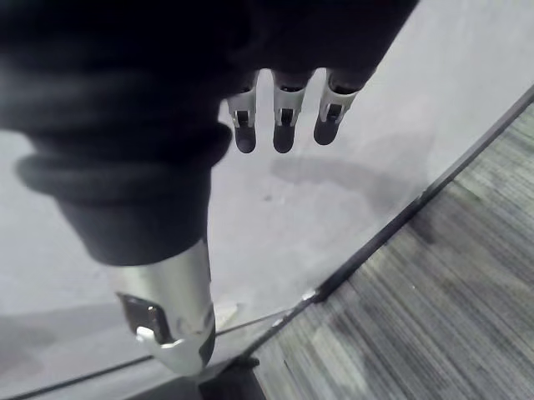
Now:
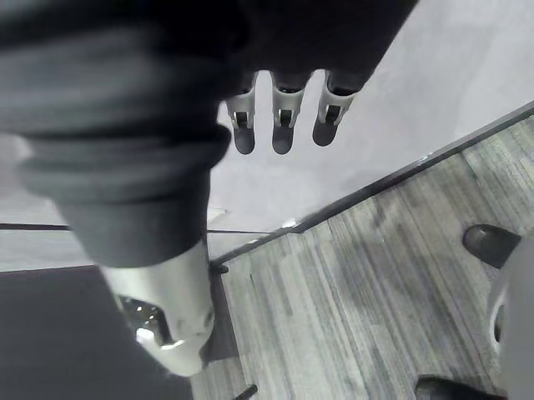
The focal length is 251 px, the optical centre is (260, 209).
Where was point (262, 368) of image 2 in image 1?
out of view
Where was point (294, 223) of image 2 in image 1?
[315, 292]
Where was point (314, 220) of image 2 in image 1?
[333, 283]
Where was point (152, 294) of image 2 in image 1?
on the gripper
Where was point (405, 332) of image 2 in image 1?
[480, 390]
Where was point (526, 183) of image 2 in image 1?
[532, 191]
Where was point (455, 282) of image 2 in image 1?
[510, 314]
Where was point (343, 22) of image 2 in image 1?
on the gripper
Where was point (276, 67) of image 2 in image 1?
on the gripper
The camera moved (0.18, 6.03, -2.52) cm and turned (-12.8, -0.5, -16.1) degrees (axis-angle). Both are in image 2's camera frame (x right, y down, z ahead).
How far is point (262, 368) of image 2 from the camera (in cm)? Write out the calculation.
Match in image 1: out of view, so can't triangulate
Estimated depth ≈ 78.9 cm
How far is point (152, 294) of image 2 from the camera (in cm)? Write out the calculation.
Match in image 1: it moves with the camera, so can't triangulate
Estimated depth ≈ 6.7 cm
